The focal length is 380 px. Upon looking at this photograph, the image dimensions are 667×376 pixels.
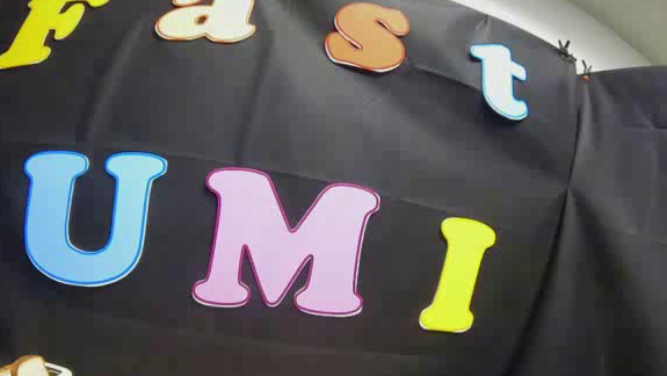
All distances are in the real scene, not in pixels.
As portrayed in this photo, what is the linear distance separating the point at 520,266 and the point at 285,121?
0.668 m

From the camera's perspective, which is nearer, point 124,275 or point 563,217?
point 124,275

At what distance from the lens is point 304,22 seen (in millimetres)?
809

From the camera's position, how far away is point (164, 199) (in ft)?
2.288

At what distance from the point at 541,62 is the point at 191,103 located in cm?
94.7

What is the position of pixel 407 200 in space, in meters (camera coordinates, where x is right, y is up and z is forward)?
(0.157, -0.025, 0.800)

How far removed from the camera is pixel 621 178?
78.7cm

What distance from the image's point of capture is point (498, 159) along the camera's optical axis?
86.6 centimetres

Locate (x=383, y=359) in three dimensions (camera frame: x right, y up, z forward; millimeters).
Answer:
(116, -422, 747)

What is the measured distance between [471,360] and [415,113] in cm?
68.1

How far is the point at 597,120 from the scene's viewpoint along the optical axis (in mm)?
898

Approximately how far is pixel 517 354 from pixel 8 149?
4.610 feet

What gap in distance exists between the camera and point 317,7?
0.823 metres

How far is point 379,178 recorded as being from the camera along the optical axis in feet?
2.600

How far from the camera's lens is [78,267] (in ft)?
2.102

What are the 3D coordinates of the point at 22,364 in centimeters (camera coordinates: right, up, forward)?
(-54.3, -30.3, 42.3)

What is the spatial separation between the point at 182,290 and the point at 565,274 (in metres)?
0.916

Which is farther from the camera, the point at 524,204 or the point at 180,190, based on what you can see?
the point at 524,204

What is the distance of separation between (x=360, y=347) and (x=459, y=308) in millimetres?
257

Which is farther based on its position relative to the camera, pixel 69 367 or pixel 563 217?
pixel 563 217

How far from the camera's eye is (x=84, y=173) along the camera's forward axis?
0.668 meters
